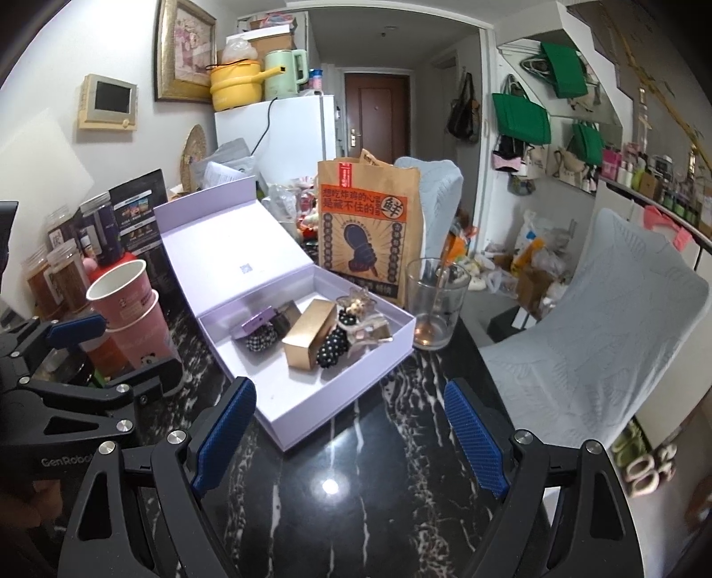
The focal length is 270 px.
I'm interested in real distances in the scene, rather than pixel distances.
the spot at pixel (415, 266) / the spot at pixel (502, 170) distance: 175 centimetres.
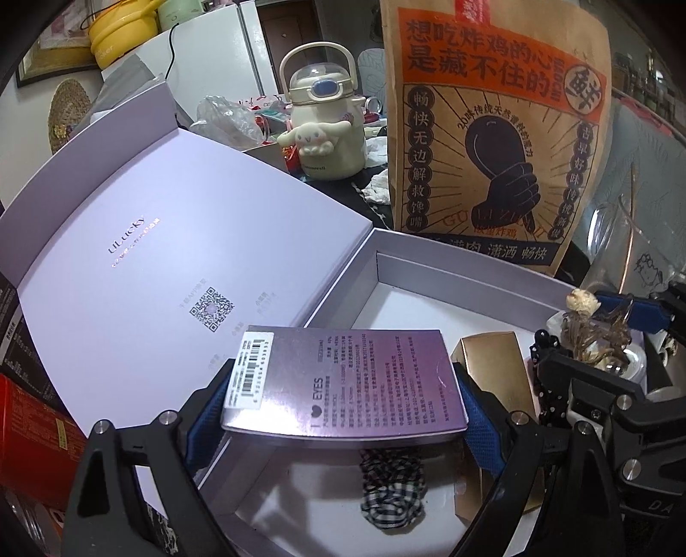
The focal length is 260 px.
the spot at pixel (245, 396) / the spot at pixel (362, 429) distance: 4 centimetres.
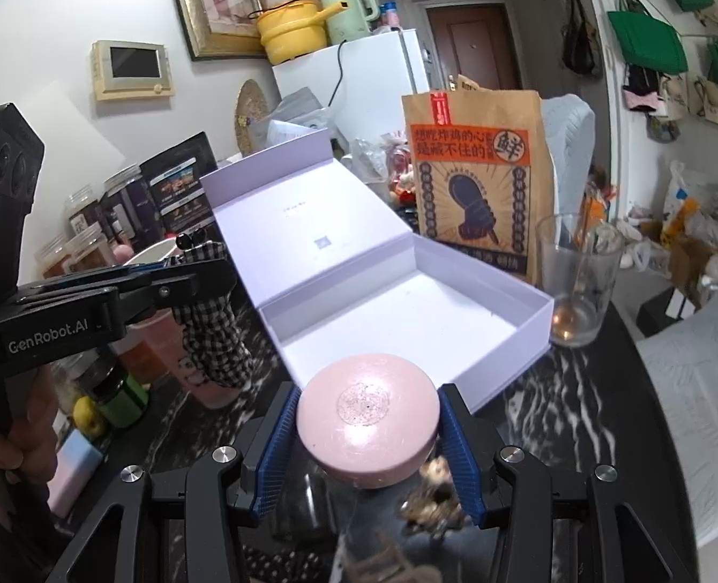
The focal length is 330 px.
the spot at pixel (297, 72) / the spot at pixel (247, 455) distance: 118 centimetres.
